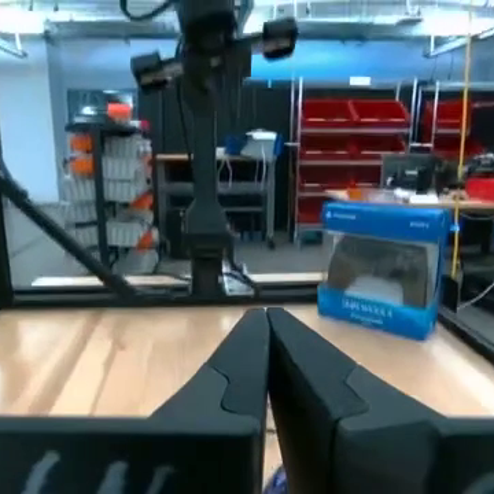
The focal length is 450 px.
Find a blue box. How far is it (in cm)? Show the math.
Location: (387, 238)
Endpoints: (376, 329), (387, 204)
Size in pixels = sqrt((387 - 376)**2 + (329 - 204)**2) = 125 px
True size ~ 18.5 cm
Depth = focal length * true size / size in pixels = 450 * 18.5 / 125 = 66.6 cm
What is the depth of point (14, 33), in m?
3.969
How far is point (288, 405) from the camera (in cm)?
8.1
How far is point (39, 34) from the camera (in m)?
4.004
